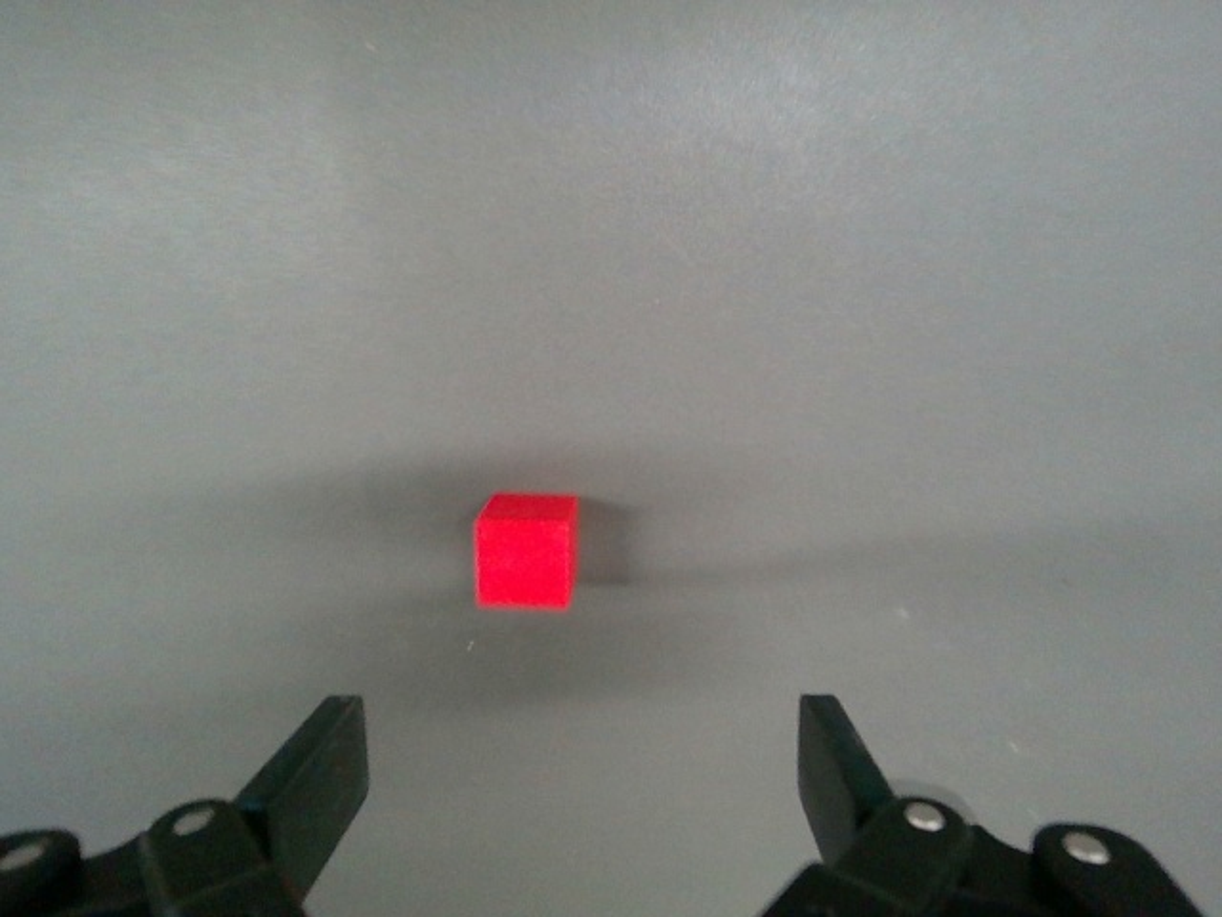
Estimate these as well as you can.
Operator: How wide is the red cube where the fingers would close on it? Use a full sentence.
Robot: The width across the red cube works out to 3.7 centimeters.
Operator: What's the depth to the red cube? Use a full sentence.
Robot: The red cube sits 26.6 centimeters from the camera.
